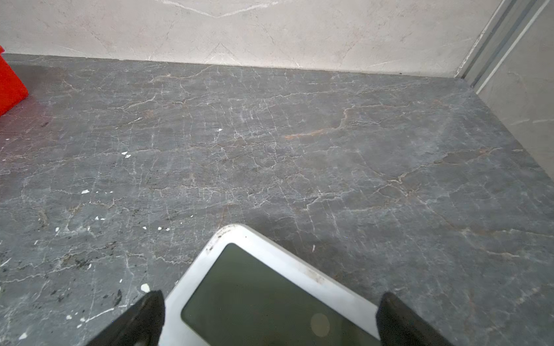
If I'm looking through this camera, how far away is the surface at x=423, y=274 (centimeters)? Round it. Say it as you would aloud. eighteen centimetres
Compare the depth of the surface at x=424, y=187 and the surface at x=525, y=325. Which is farther? the surface at x=424, y=187
Tell me how much more distant the surface at x=240, y=3 is than the surface at x=88, y=272. Use centimeters. Round it. Say it as you would aloud. seventeen centimetres
Depth of the surface at x=512, y=335 from the viewer (centimeters)? Round it. Say it as you would aloud. fifteen centimetres
What is the depth value of the surface at x=188, y=197 (centimeters)? Round it. Say it as you would aloud. twenty-two centimetres
The surface at x=525, y=325 and the surface at x=424, y=187: distance (centimeters)? Round it. Say it as you would aloud. eleven centimetres
